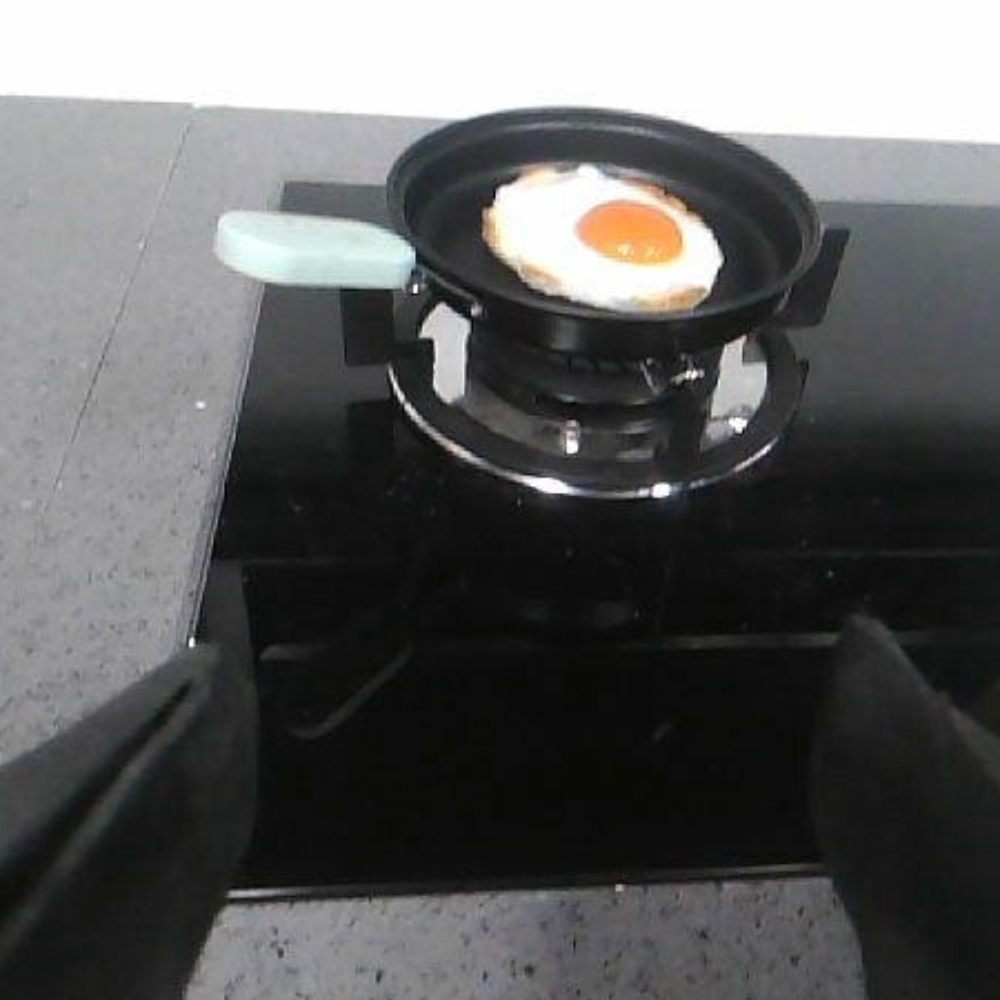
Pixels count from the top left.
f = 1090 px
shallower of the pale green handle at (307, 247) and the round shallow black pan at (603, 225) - the pale green handle
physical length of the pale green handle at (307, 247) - 63 millimeters
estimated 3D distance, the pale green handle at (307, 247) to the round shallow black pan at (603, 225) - 140 millimeters
